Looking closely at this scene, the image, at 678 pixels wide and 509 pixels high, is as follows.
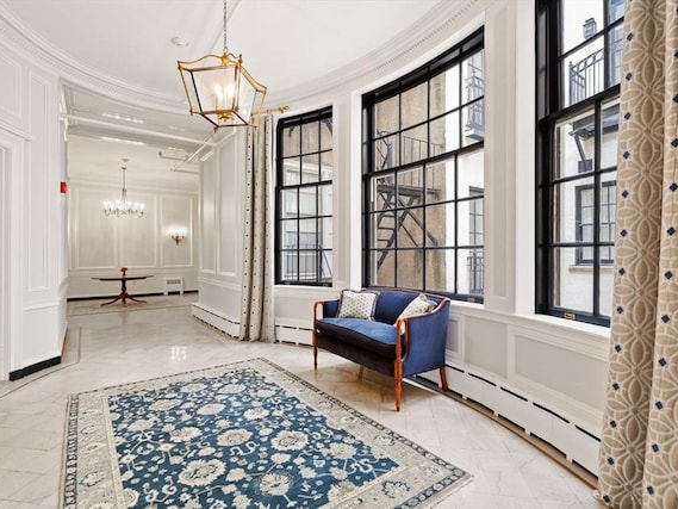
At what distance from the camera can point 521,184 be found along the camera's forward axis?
257cm

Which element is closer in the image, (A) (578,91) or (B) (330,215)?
(A) (578,91)

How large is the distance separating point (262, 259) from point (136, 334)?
2376 mm

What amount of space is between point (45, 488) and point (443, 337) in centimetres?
270

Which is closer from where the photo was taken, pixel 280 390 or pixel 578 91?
pixel 578 91

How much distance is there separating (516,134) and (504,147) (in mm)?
124

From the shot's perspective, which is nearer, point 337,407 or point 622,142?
point 622,142

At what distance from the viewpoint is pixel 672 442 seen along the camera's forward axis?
1.39 metres

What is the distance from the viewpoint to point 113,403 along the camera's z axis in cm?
289

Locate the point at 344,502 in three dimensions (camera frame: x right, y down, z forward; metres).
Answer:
(0.03, 1.18, 1.75)

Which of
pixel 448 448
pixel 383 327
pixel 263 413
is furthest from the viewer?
pixel 383 327

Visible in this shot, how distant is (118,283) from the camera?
997cm

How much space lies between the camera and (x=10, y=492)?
5.98 ft

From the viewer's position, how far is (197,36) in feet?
11.5

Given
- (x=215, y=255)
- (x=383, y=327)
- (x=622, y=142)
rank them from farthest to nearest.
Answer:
(x=215, y=255) > (x=383, y=327) > (x=622, y=142)

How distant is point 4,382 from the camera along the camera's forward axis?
11.1 ft

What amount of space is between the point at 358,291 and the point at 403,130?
5.85 feet

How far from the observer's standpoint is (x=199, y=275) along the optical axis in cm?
665

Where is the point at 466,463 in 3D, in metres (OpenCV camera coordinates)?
(0.73, 1.19, 2.10)

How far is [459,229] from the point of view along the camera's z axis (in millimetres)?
3347

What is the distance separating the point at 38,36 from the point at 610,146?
4.87 meters

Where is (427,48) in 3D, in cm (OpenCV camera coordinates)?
(81, -189, 338)

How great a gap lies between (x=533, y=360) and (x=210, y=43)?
398 centimetres
